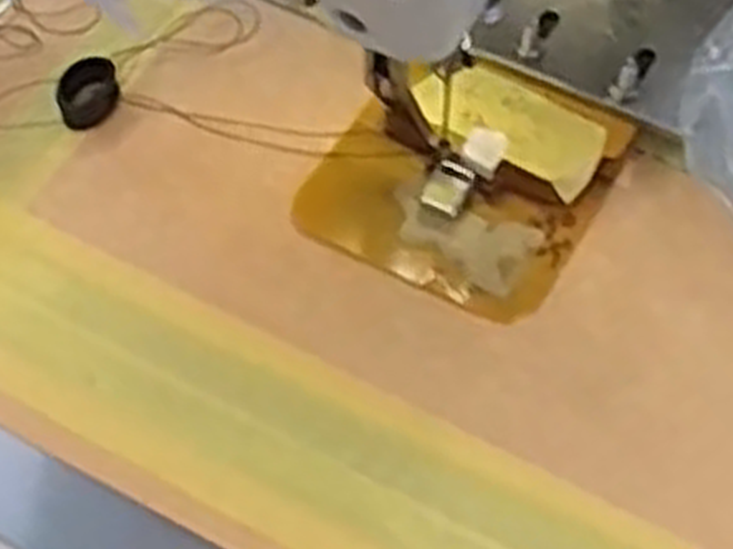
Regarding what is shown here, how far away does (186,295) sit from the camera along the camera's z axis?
1.075 ft

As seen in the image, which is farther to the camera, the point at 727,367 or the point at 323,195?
the point at 323,195

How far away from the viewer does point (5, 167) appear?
13.80 inches

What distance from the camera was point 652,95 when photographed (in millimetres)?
341

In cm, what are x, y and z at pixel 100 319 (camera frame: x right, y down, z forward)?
(-6.8, 1.2, 31.9)

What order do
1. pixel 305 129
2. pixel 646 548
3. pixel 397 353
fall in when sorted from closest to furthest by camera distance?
pixel 646 548, pixel 397 353, pixel 305 129

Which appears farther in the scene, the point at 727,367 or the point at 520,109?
the point at 520,109

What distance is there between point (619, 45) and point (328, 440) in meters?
0.14

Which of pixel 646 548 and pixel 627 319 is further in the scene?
pixel 627 319

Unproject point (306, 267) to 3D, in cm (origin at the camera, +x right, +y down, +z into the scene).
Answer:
(-1.6, -0.2, 33.5)

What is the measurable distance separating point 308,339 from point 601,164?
9.3 cm

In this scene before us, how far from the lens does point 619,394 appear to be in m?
0.31

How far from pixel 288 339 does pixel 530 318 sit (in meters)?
0.06

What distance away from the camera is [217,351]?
0.32 meters

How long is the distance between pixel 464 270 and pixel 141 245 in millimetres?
86

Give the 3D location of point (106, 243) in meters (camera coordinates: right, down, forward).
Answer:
(-0.069, -0.008, 0.336)

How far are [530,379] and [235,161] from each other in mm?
104

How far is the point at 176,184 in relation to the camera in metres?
0.35

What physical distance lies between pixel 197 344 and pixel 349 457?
0.162 feet

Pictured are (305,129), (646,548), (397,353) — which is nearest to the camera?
(646,548)

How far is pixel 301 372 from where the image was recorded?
31.6 cm

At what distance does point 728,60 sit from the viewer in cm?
33.6

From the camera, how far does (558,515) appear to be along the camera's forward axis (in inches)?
11.58
